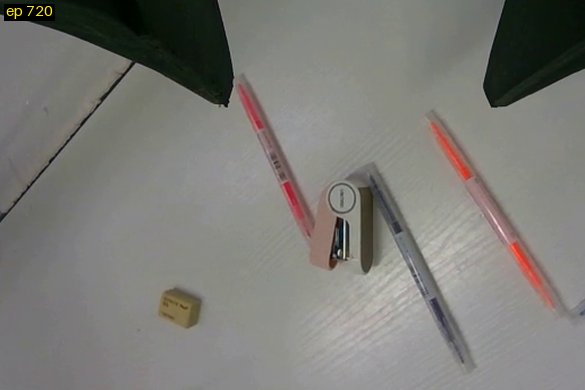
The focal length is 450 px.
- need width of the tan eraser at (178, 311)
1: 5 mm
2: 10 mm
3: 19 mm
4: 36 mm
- 4
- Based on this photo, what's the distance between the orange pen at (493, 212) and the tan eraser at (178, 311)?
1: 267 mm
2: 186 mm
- 1
